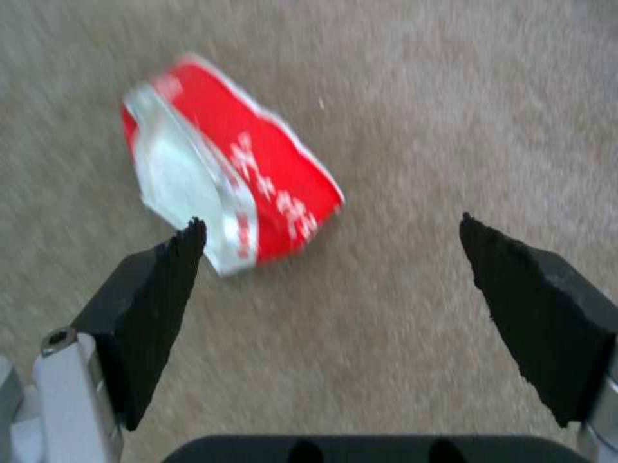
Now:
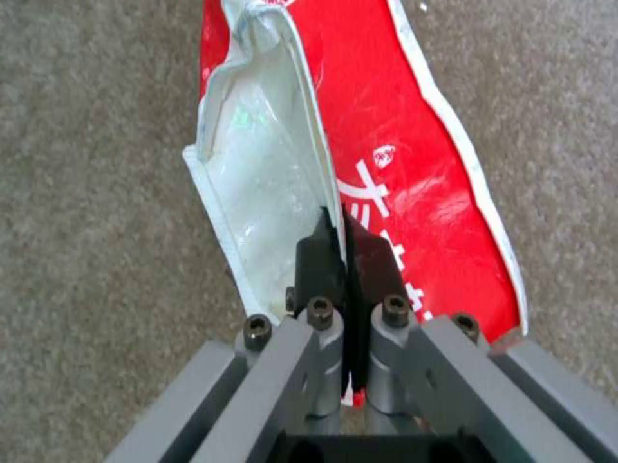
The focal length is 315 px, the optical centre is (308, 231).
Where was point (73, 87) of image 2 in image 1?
[126, 159]
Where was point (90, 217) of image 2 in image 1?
[135, 225]
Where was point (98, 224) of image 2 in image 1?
[139, 229]
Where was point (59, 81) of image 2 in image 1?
[119, 156]
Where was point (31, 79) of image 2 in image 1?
[105, 155]
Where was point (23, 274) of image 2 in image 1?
[99, 256]
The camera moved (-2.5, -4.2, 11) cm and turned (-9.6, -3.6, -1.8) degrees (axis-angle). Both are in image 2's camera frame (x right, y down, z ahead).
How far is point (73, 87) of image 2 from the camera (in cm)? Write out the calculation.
Same point in image 1: (126, 159)
Lens distortion: small, but non-square pixels can throw off triangulation
Depth by eye ≈ 13.3 cm
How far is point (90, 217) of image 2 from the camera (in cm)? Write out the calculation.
Same point in image 1: (135, 225)
Lens distortion: small
Corrected for the turn = (135, 225) rotated by (9.6, 3.6, 1.8) degrees = (158, 167)
Shift in x = 158 - 90 = 68 px
Pixels from centre = 158 - 308 = -150 px
Depth = (focal length * move right - pixels from centre * move ahead) / shift = (315 * (-2.5) - (-150) * 11) / 68 = (-787.5 - (-1650)) / 68 = 862.5 / 68 = 12.7 cm
